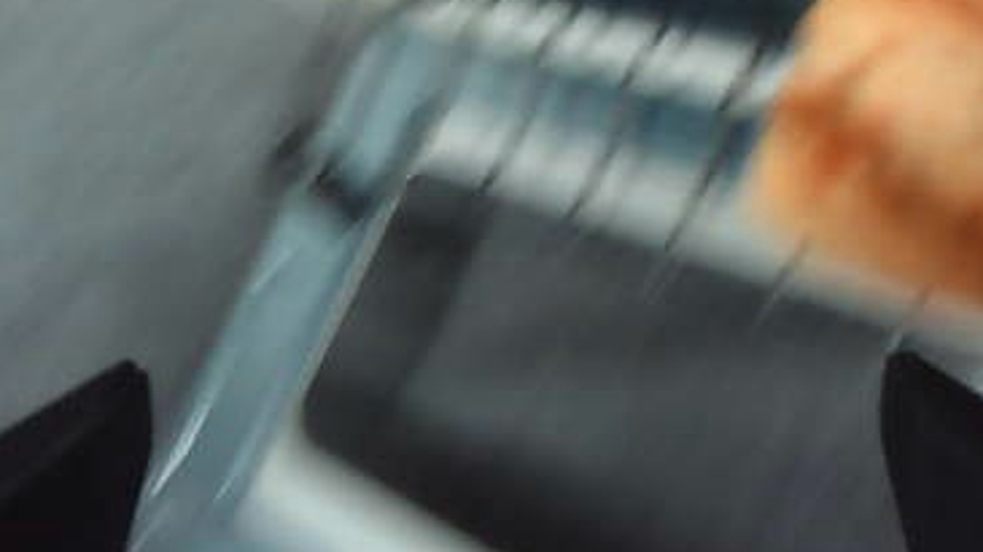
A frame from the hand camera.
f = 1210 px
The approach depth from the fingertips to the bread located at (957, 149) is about 0.050 meters.
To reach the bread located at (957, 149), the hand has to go right.
